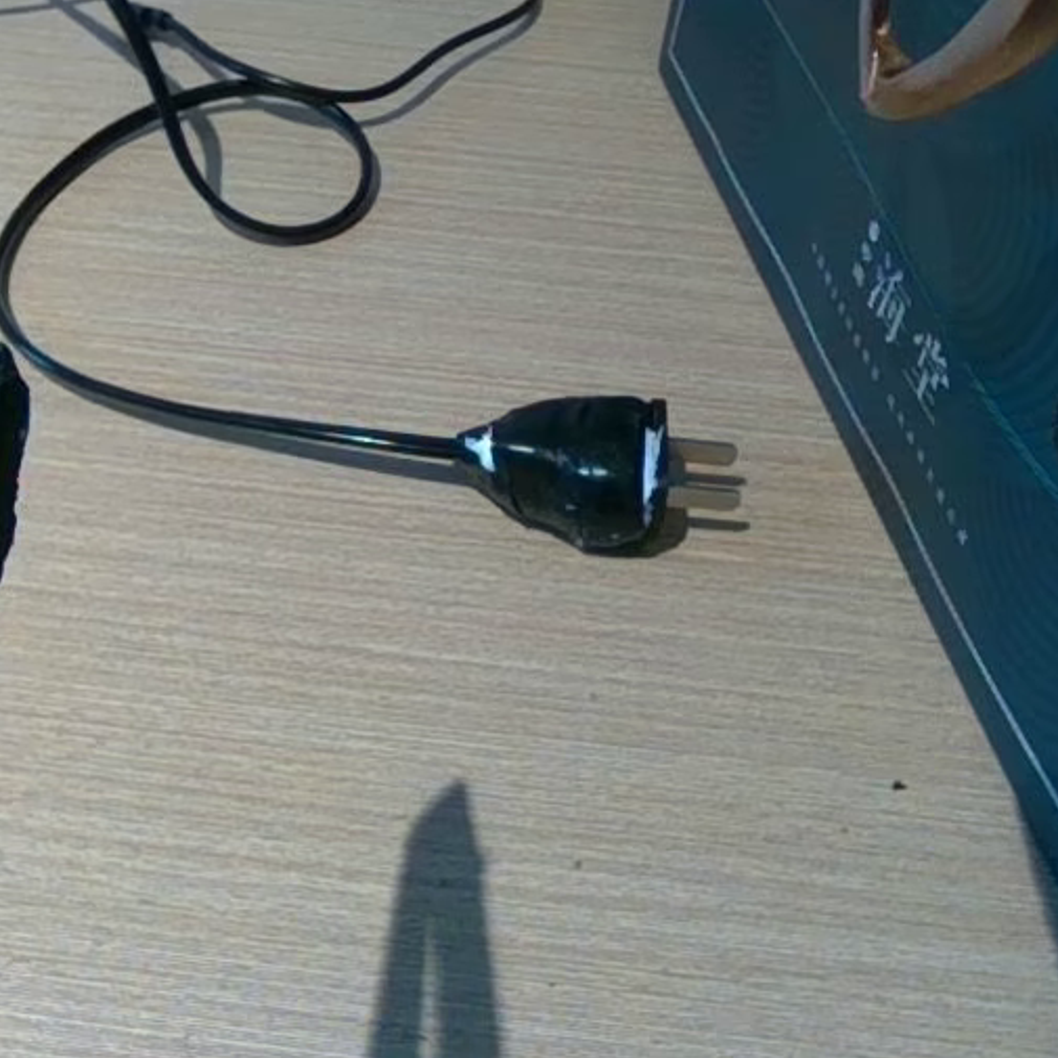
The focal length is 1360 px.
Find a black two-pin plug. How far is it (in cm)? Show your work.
Position in the image: (575, 461)
Endpoints: (596, 397), (596, 552)
Apparent span = 552 - 397 = 155 px
True span ~ 3.4 cm
Depth = focal length * true span / apparent span = 1360 * 3.4 / 155 = 29.8 cm
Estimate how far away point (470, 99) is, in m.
0.415
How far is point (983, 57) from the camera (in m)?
0.182
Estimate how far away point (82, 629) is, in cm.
27.5
